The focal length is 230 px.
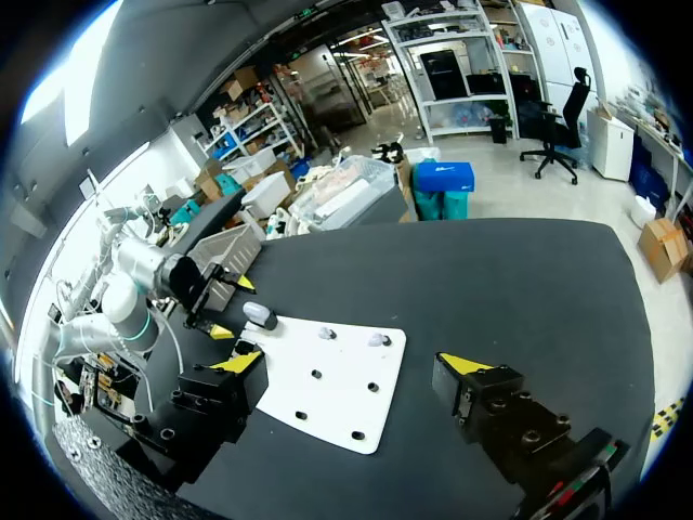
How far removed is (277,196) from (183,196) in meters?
3.478

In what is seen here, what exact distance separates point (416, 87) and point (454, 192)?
2076 millimetres

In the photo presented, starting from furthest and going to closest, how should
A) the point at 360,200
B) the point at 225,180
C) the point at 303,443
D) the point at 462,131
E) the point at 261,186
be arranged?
the point at 225,180, the point at 462,131, the point at 261,186, the point at 360,200, the point at 303,443

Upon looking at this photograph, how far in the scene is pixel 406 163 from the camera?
124.4 centimetres

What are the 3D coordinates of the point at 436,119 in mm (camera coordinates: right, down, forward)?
(1135, -2021, 2387)

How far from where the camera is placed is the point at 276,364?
313mm

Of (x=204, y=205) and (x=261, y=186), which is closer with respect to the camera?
(x=261, y=186)

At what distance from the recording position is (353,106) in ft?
13.717

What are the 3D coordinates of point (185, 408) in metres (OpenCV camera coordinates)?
(-0.052, 0.043, 0.048)

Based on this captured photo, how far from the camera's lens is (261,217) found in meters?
1.782

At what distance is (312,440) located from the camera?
224 millimetres

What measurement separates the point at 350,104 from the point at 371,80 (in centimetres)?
78.3

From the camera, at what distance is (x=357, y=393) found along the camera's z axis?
241 millimetres

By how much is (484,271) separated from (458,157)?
2.367 metres

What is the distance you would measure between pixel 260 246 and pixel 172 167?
488.3 cm

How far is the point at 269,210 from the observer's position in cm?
174.9

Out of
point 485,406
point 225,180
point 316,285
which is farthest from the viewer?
point 225,180

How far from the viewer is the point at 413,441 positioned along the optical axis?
0.187 m

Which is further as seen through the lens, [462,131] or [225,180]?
[225,180]

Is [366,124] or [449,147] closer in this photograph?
[449,147]

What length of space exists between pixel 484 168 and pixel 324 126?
289.9 cm

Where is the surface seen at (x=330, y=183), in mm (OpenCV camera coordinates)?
(-92, -397, 970)

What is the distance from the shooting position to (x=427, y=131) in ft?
7.995
